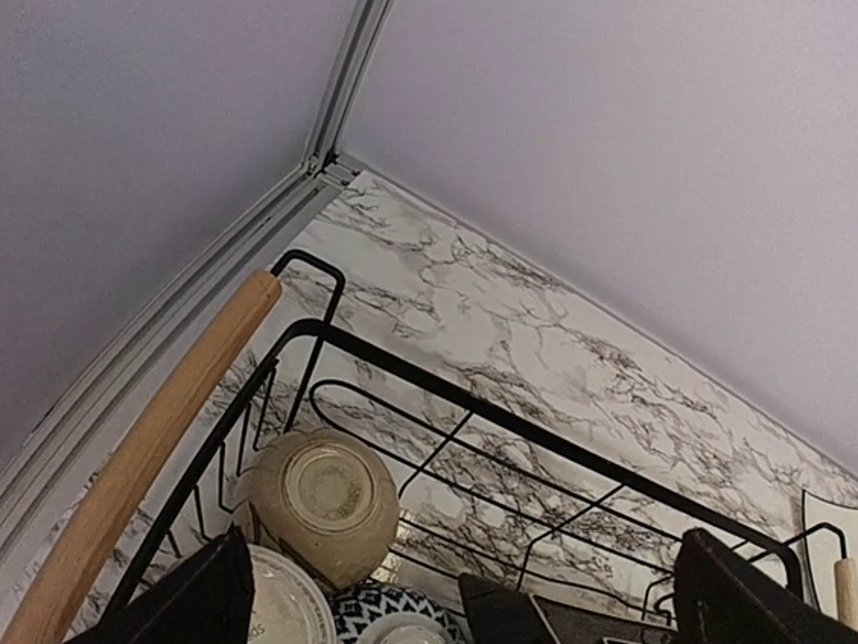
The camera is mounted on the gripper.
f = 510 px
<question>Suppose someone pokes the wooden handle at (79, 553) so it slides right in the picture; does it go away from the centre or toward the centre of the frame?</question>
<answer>Toward the centre.</answer>
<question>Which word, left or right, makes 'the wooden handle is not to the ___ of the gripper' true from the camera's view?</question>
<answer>Right.</answer>
